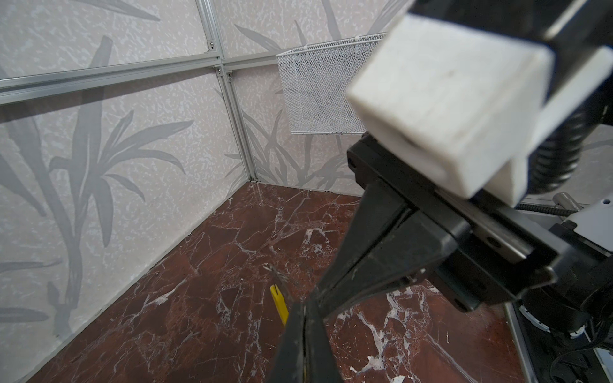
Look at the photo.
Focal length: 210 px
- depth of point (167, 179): 58.2 cm.
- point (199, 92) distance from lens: 63.7 cm.
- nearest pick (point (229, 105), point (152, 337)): Point (152, 337).
